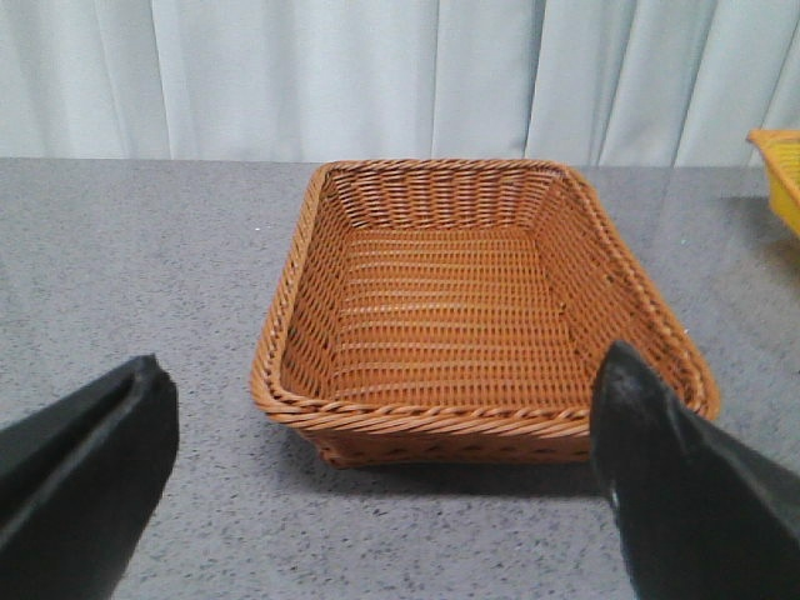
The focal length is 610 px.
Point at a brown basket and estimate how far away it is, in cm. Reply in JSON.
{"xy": [463, 301], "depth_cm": 47.9}
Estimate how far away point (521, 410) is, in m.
0.298
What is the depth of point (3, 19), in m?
0.658
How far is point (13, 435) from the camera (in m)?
0.070
